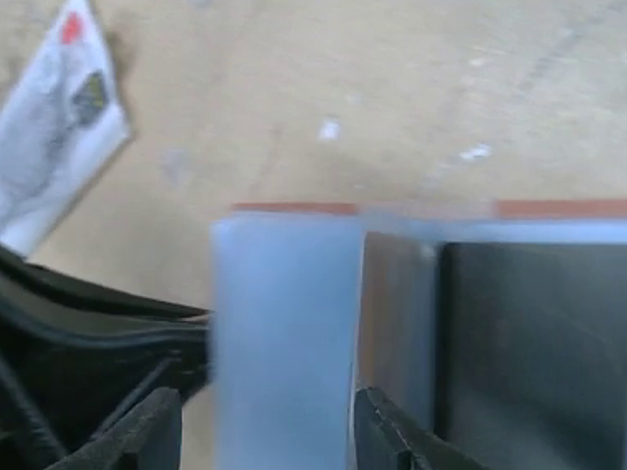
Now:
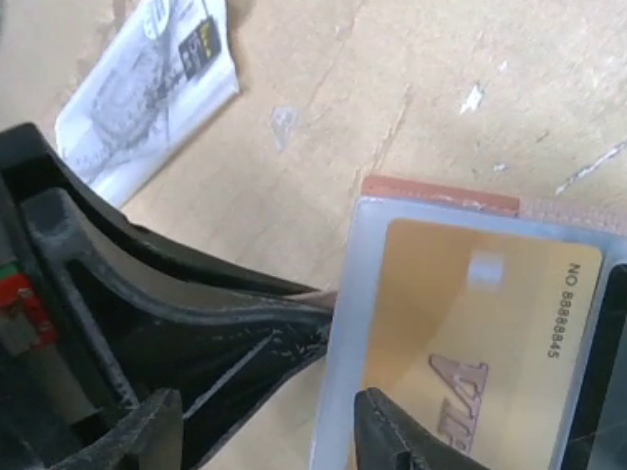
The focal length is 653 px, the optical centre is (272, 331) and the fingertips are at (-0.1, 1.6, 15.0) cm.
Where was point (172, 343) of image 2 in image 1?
[75, 367]
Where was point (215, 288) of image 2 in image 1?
[111, 315]
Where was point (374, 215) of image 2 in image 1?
[231, 232]
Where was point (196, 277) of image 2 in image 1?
[89, 306]
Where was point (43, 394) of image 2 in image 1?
out of view
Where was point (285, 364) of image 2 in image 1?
[189, 382]
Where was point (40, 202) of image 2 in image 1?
out of view
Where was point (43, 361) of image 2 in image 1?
out of view
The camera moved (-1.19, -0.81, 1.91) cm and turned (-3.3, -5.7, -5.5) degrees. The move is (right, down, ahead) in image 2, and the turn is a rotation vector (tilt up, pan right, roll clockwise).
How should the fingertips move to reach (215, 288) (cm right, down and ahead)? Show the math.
Match in image 1: (111, 315)
Lens distortion: small
Corrected for the turn = (111, 315) rotated by (3.3, 5.7, 5.5) degrees = (182, 266)
Disparity in x = 182 - 215 = -33 px
Pixels from centre = 182 - 272 = -90 px
Depth = (focal length * move right - pixels from centre * move ahead) / disparity = (653 * (-1.19) - (-90) * 1.91) / (-33) = (-777.07 - (-171.9)) / (-33) = -605.17 / (-33) = 18.3 cm
Right of the camera = (x - centre x) * depth / focal length = (215 - 272) * 18.3 / 653 = -1.6 cm
Down from the camera = (y - centre y) * depth / focal length = (288 - 331) * 18.3 / 653 = -1.2 cm
Offset = (right, down, depth) - fingertips = (-1.6, -1.2, 18.3) - (-0.1, 1.6, 15.0) = (-1.5, -2.8, 3.3) cm
Is that point where the fingertips would close? no
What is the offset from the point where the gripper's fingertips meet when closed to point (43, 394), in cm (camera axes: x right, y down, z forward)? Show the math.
Match in image 1: out of view, so can't triangulate
Estimated depth: about 14.2 cm
Right of the camera = (x - centre x) * depth / focal length = (43 - 272) * 14.2 / 653 = -5.0 cm
Down from the camera = (y - centre y) * depth / focal length = (394 - 331) * 14.2 / 653 = 1.4 cm
Offset = (right, down, depth) - fingertips = (-5.0, 1.4, 14.2) - (-0.1, 1.6, 15.0) = (-4.9, -0.2, -0.8) cm
Is that point where the fingertips would close? maybe
